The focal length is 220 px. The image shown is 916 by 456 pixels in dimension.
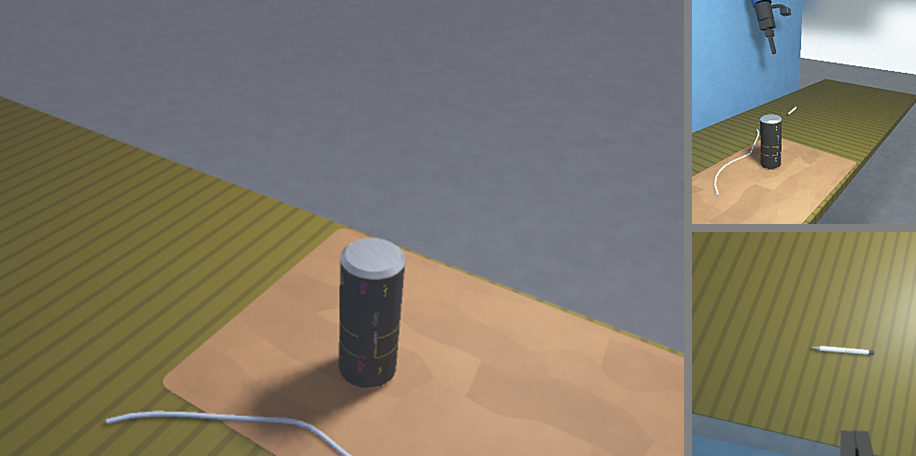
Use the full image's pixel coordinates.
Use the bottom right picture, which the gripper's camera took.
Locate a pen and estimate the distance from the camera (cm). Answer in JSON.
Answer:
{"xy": [844, 350], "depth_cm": 35.8}

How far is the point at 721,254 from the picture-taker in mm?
386

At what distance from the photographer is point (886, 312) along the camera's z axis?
0.385 meters

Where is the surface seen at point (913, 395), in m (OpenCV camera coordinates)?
(0.192, 0.091, 0.357)

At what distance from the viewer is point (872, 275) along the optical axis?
0.398m

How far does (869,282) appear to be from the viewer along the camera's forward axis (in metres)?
0.394

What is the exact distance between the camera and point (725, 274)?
0.380 meters

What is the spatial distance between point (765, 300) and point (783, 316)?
0.128ft

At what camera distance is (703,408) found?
0.338 metres

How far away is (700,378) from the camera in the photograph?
346mm

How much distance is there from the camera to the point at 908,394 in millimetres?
357

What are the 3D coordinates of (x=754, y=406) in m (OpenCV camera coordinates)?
(-0.071, 0.092, 0.342)
